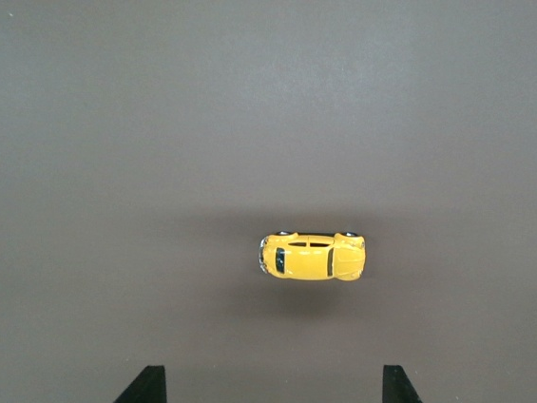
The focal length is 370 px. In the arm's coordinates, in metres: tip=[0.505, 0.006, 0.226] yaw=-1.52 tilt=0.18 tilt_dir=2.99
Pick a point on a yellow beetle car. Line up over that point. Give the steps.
Yellow beetle car: pixel (290, 256)
Spot straight below the gripper: (296, 235)
Error right in the picture ≈ -0.005 m
Error up in the picture ≈ -0.016 m
Picture right, in the arm's axes = (cos(yaw), sin(yaw)) = (cos(-1.52), sin(-1.52)) = (0.051, -0.999)
Picture up, in the arm's axes = (-sin(yaw), cos(yaw)) = (0.999, 0.051)
Move = error right × picture right + error up × picture up = -0.005 × (0.051, -0.999) + (-0.016) × (0.999, 0.051) = (-0.016, 0.004) m
Target = tip + move = (0.505, 0.006) + (-0.016, 0.004) = (0.489, 0.010) m
Distance to move = √((-0.016)² + 0.004²) = 0.016 m
Lined up to begin with (within 0.02 m)? 0.016 < 0.02, so yes
